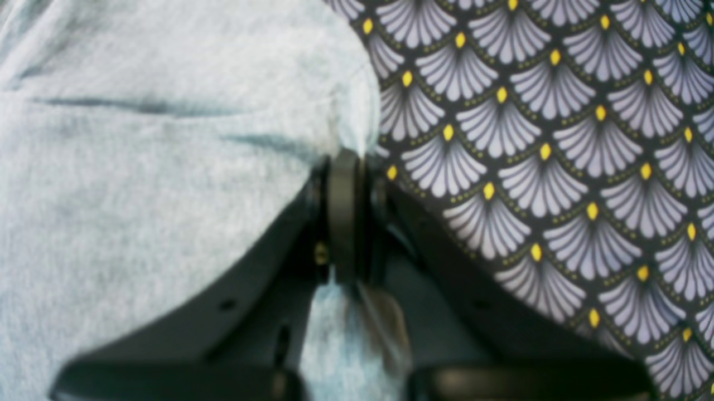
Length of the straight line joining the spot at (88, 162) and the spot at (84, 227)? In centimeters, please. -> 2.7cm
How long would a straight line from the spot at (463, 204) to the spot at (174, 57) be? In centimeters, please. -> 14.9cm
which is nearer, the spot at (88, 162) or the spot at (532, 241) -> the spot at (88, 162)
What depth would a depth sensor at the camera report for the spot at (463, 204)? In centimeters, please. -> 14.9cm
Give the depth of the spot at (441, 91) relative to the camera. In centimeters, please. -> 15.3cm
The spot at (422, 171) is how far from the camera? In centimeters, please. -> 14.9cm
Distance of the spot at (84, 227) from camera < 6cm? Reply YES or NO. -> NO
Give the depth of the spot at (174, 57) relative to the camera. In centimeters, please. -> 13.5cm
